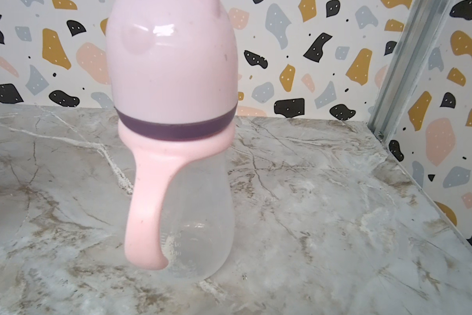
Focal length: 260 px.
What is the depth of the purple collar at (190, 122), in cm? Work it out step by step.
Real size ≈ 5.4 cm
Endpoints: (126, 126), (231, 121)
Size in the image = √((231 − 126)² + (126 − 121)²) = 105 px
Distance = focal length × real size ÷ size in the image = 260 × 5.4 ÷ 105 = 13.4 cm
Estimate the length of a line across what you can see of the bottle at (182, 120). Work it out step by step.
Real size ≈ 5.9 cm
Endpoints: (119, 120), (232, 120)
Size in the image = 232 − 119 = 113 px
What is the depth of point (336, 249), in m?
0.250
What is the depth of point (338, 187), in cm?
32.0
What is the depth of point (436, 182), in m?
0.391
